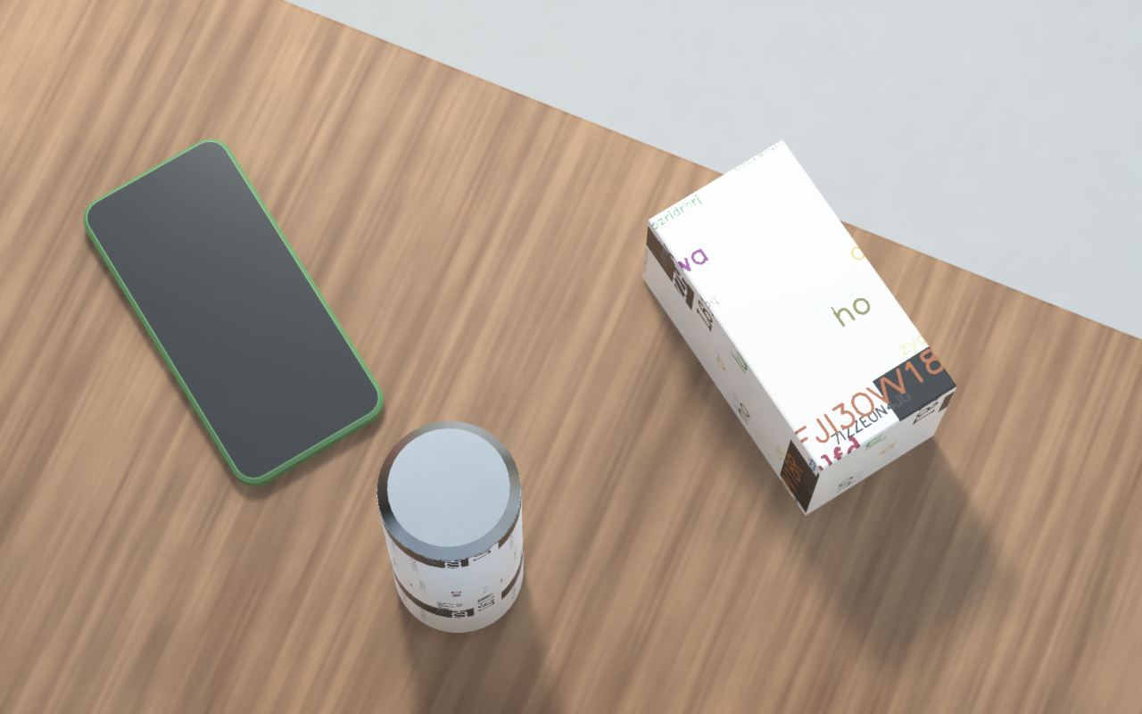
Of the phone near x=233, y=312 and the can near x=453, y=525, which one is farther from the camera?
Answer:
the phone
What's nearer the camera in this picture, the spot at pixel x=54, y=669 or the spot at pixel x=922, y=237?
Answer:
the spot at pixel x=54, y=669
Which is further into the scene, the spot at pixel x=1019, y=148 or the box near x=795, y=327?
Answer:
the spot at pixel x=1019, y=148
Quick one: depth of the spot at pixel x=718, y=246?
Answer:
111.6 cm
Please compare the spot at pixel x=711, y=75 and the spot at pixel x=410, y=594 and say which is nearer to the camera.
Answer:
the spot at pixel x=410, y=594
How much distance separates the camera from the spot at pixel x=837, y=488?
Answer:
114.4 cm
